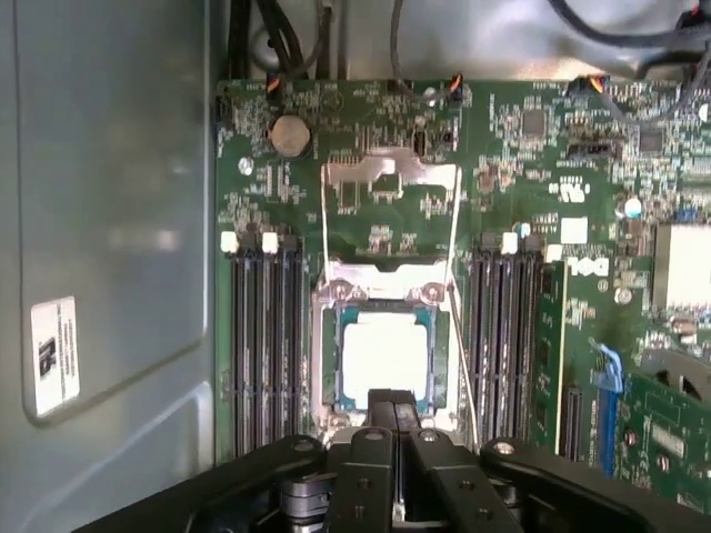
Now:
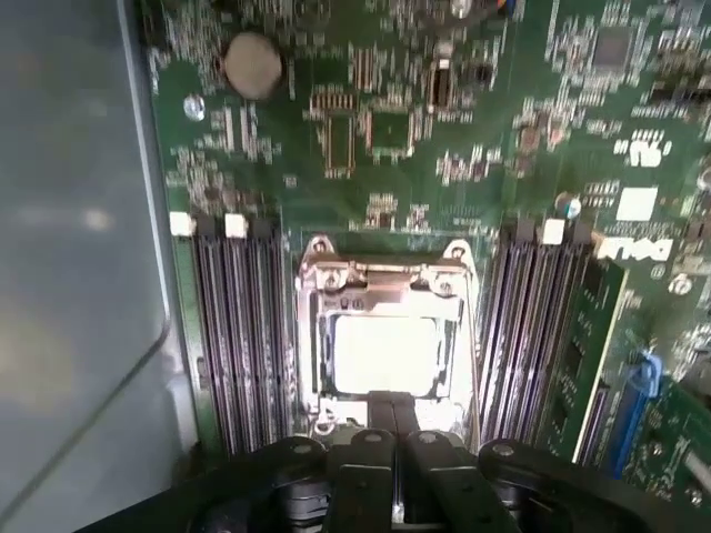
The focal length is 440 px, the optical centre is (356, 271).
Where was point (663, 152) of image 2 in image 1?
[585, 192]
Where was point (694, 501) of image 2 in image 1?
[664, 468]
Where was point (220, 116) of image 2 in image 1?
[263, 171]
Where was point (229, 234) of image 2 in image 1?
[265, 250]
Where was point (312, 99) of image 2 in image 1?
[330, 158]
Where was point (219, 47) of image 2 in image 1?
[267, 125]
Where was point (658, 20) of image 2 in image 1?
[561, 106]
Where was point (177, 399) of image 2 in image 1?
[200, 408]
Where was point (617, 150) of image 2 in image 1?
[551, 191]
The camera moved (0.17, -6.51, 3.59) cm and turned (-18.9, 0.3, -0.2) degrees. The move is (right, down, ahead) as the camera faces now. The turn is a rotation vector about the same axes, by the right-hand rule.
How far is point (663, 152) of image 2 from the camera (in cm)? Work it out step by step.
Match in image 1: (585, 192)
Lens distortion: small
Without the rotation = (585, 192) rotated by (18.9, -0.3, 0.2) degrees = (611, 28)
Shift in y = 28 - 152 = -124 px
Pixels from centre = 28 - 271 = -243 px
Depth = (focal length * move down - pixels from centre * move ahead) / shift = (440 * (-6.51) - (-243) * 3.59) / (-124) = (-2864.4 - (-872.37)) / (-124) = -1992.03 / (-124) = 16.1 cm
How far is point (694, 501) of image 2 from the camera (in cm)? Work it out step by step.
Match in image 1: (664, 468)
Lens distortion: small
Without the rotation = (664, 468) rotated by (18.9, -0.3, 0.2) degrees = (635, 312)
Shift in y = 312 - 501 = -189 px
Pixels from centre = 312 - 271 = 41 px
Depth = (focal length * move down - pixels from centre * move ahead) / shift = (440 * (-6.51) - 41 * 3.59) / (-189) = (-2864.4 - 147.19) / (-189) = -3011.59 / (-189) = 15.9 cm
